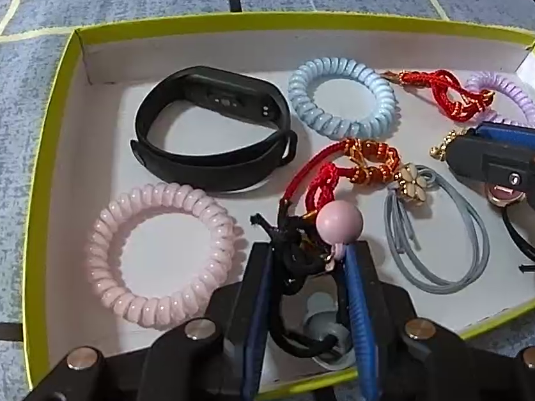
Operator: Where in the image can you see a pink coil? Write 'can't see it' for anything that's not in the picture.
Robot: (163, 263)
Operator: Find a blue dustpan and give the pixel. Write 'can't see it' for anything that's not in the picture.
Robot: can't see it
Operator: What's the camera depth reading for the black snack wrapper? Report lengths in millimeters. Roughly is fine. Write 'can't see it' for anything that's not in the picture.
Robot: can't see it
